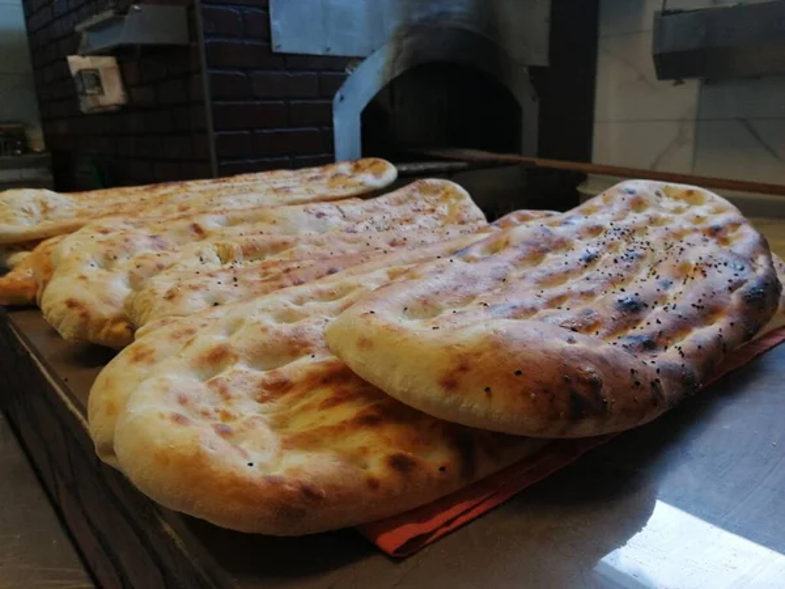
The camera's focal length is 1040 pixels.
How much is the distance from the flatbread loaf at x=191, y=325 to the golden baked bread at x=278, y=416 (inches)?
5.4 inches
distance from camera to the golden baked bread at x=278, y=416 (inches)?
32.5 inches
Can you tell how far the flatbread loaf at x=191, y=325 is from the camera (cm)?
90.8 centimetres
